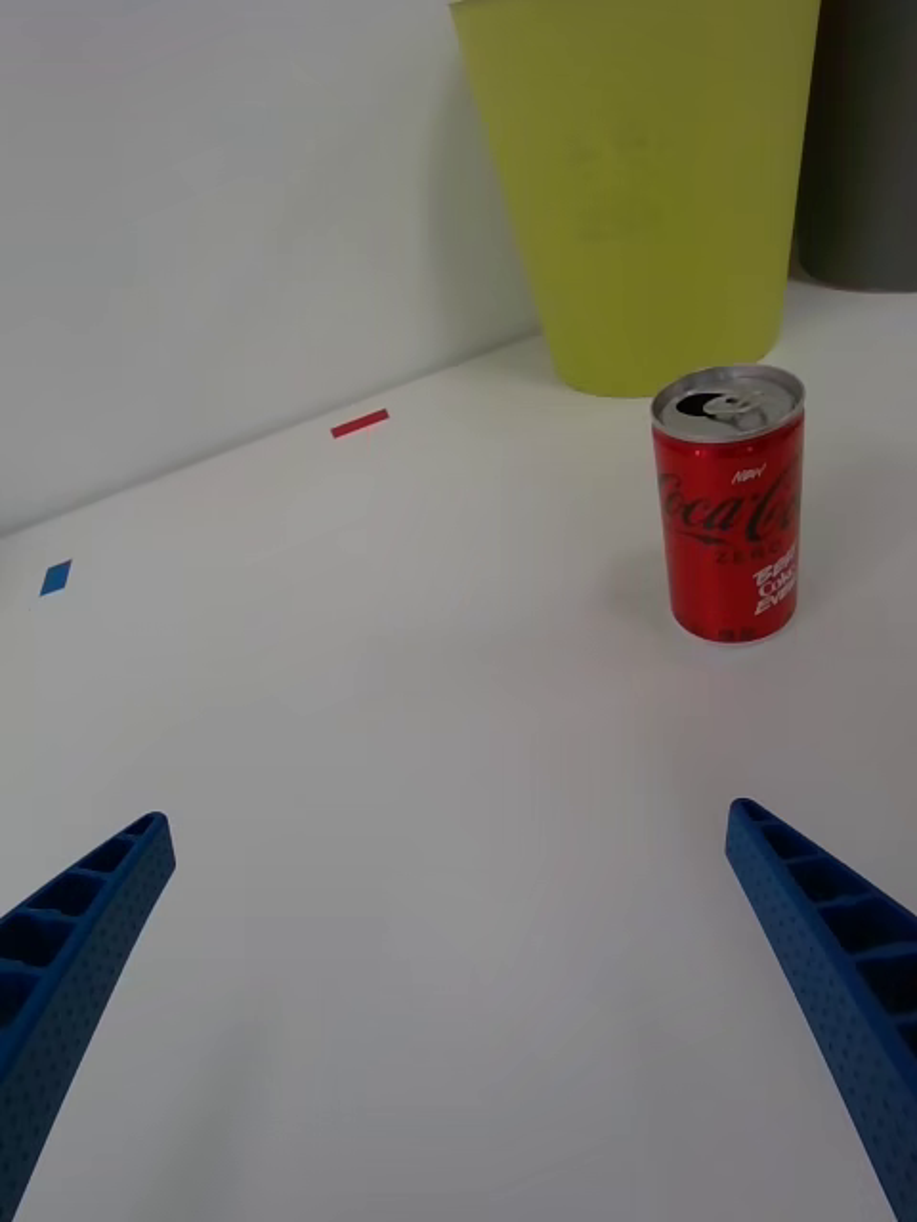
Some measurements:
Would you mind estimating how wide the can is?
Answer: 4.9 cm
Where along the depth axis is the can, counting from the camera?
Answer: 26.5 cm
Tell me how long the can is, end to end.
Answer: 10.8 cm
